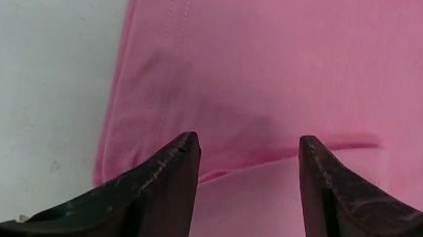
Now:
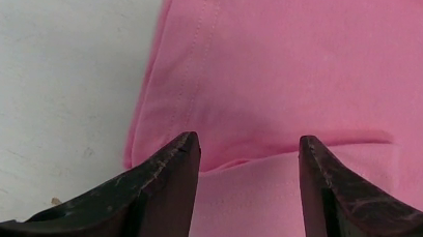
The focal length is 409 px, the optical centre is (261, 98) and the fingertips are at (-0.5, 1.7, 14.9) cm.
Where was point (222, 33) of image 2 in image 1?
[193, 35]
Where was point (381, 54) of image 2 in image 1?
[365, 52]
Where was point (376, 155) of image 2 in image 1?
[364, 160]
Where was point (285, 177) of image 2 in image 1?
[270, 187]
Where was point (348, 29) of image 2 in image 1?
[329, 26]
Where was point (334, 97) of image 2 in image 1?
[317, 100]
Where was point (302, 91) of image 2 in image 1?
[282, 94]
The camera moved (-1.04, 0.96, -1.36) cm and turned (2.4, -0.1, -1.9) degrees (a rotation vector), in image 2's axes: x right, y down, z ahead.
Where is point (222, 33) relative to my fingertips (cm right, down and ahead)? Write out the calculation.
Match in image 1: (193, 35)
Lens distortion: small
Corrected for the turn = (193, 35) rotated by (-2.4, 0.1, 1.9) degrees = (196, 50)
Shift in x = 196 − 222 = -26 px
Pixels from centre = 196 − 261 = -65 px
Depth = (focal length × move right − pixels from centre × move ahead) ÷ shift = (409 × (-1.04) − (-65) × (-1.36)) ÷ (-26) = (-425.36 − 88.4) ÷ (-26) = -513.76 ÷ (-26) = 19.8 cm
Right of the camera = (x − centre x) × depth ÷ focal length = (222 − 261) × 19.8 ÷ 409 = -1.9 cm
Down from the camera = (y − centre y) × depth ÷ focal length = (33 − 98) × 19.8 ÷ 409 = -3.1 cm
From the fingertips = (right, down, depth) − fingertips = (-1.9, -3.1, 19.8) − (-0.5, 1.7, 14.9) = (-1.4, -4.8, 4.9) cm
Between the fingers? no
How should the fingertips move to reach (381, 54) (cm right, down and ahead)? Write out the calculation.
Match in image 1: (365, 52)
Lens distortion: small
Corrected for the turn = (365, 52) rotated by (-2.4, 0.1, 1.9) degrees = (367, 73)
Shift in y = 73 − 54 = 19 px
Pixels from centre = 73 − 98 = -25 px
Depth = (focal length × move down − pixels from centre × move ahead) ÷ shift = (409 × 0.96 − (-25) × (-1.36)) ÷ 19 = (392.64 − 34) ÷ 19 = 358.64 ÷ 19 = 18.9 cm
Right of the camera = (x − centre x) × depth ÷ focal length = (381 − 261) × 18.9 ÷ 409 = 5.5 cm
Down from the camera = (y − centre y) × depth ÷ focal length = (54 − 98) × 18.9 ÷ 409 = -2.0 cm
From the fingertips = (right, down, depth) − fingertips = (5.5, -2.0, 18.9) − (-0.5, 1.7, 14.9) = (6.0, -3.7, 4.0) cm
Between the fingers? no
